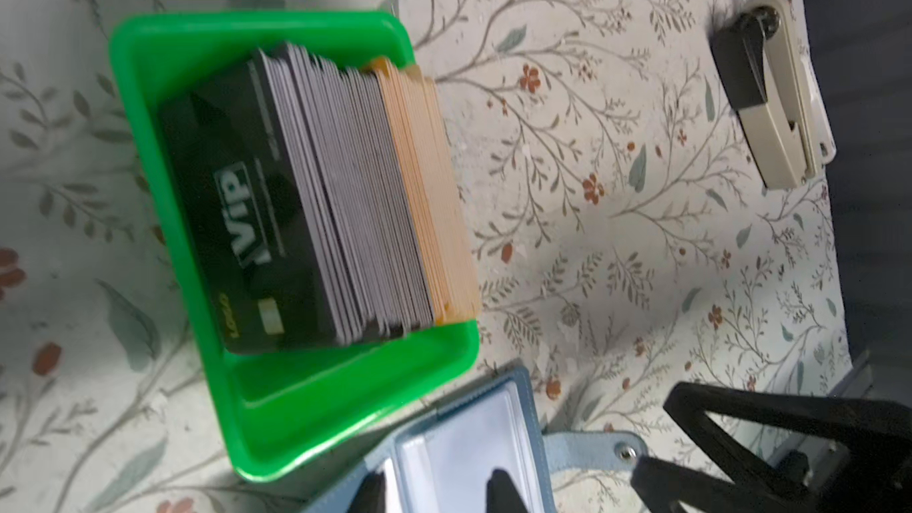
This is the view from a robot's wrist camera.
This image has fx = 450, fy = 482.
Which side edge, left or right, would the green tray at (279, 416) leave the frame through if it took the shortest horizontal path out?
left

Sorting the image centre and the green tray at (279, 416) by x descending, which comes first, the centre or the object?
the centre

